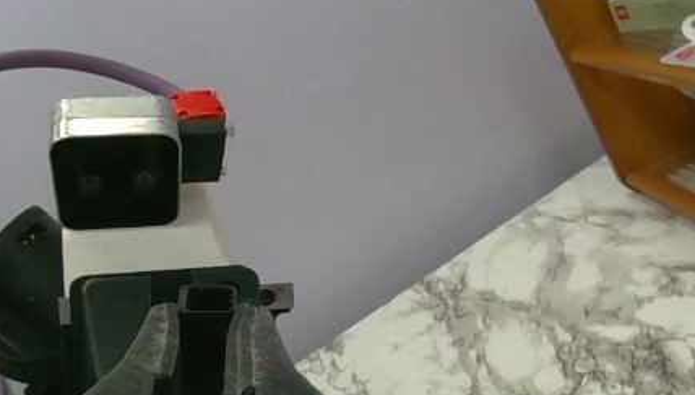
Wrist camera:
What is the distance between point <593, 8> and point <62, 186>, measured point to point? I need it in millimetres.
560

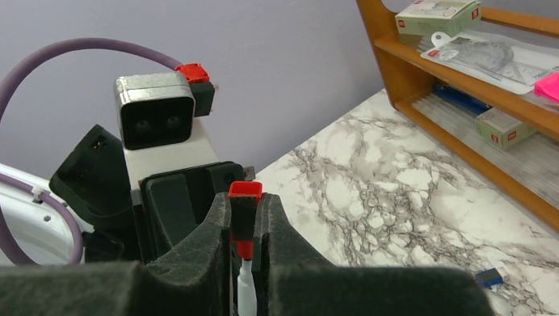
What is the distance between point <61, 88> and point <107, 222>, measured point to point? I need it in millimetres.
460

